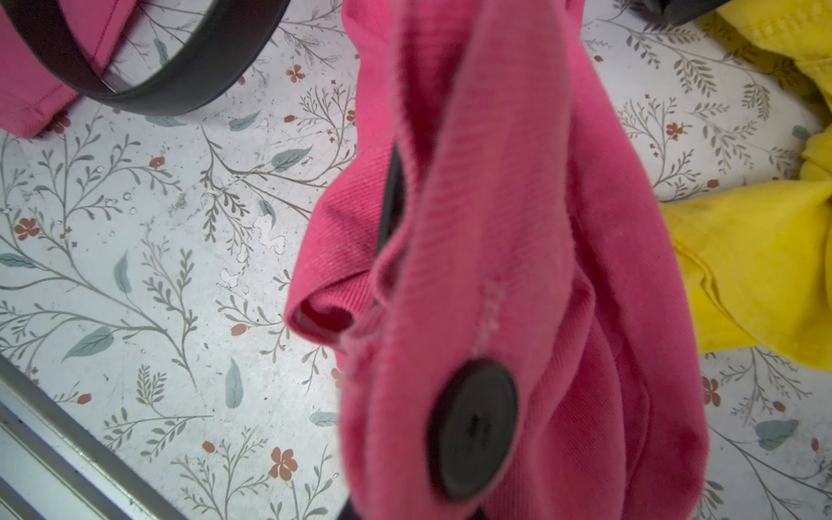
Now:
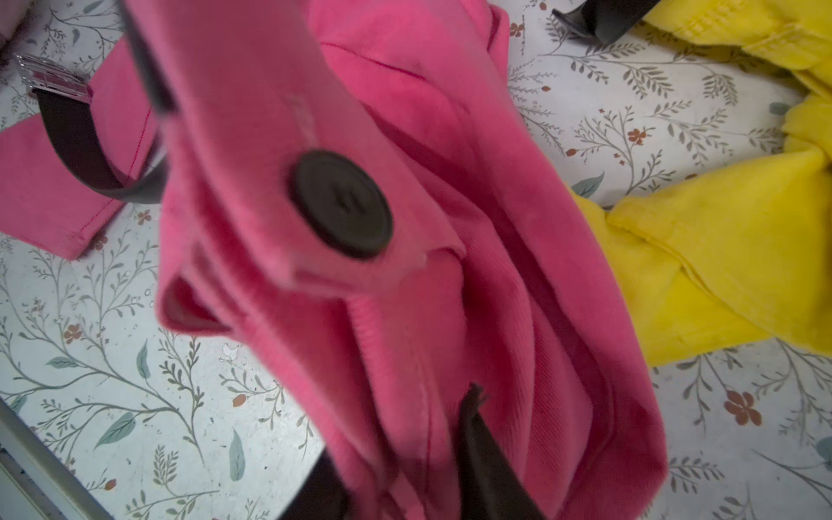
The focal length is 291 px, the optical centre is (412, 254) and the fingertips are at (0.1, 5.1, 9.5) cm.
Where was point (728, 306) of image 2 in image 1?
[731, 315]
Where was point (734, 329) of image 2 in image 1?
[729, 335]
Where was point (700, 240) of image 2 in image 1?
[727, 255]
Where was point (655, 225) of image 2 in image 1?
[690, 235]
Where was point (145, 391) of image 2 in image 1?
[125, 306]
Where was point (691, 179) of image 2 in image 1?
[717, 188]
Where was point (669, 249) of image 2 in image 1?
[699, 261]
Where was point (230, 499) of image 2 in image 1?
[225, 425]
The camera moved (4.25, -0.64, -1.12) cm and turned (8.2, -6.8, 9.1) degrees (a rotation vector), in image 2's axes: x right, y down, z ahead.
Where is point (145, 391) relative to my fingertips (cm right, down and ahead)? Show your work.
Same point in image 1: (125, 306)
Lens distortion: small
With the camera's turn undone = (125, 306) rotated by (-8.2, 6.8, -9.1) degrees = (189, 383)
Disparity in x = 189 − 145 = 44 px
Pixels from centre = 189 − 412 = -223 px
Depth = (focal length × move right − pixels from centre × move ahead) / disparity = (291 × 4.25 − (-223) × (-1.12)) / 44 = (1236.75 − 249.76) / 44 = 986.99 / 44 = 22.4 cm
Right of the camera ≈ -20.6 cm
Down from the camera ≈ 9.9 cm
From the fingertips = (right, down, depth) − fingertips = (-20.6, 9.9, 22.4) − (0.1, 5.1, 9.5) = (-20.7, 4.8, 12.9) cm
Would the fingertips close on that exact spot? no
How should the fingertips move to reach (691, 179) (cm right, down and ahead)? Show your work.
Same point in image 1: (717, 188)
Lens distortion: small
With the camera's turn undone = (717, 188) rotated by (-8.2, 6.8, -9.1) degrees = (773, 170)
Disparity in x = 773 − 691 = 82 px
Pixels from centre = 773 − 412 = 361 px
Depth = (focal length × move right − pixels from centre × move ahead) / disparity = (291 × 4.25 − 361 × (-1.12)) / 82 = (1236.75 − (-404.32)) / 82 = 1641.07 / 82 = 20.0 cm
Right of the camera ≈ 19.2 cm
Down from the camera ≈ -4.8 cm
From the fingertips = (right, down, depth) − fingertips = (19.2, -4.8, 20.0) − (0.1, 5.1, 9.5) = (19.1, -9.9, 10.5) cm
Would the fingertips close on that exact spot? no
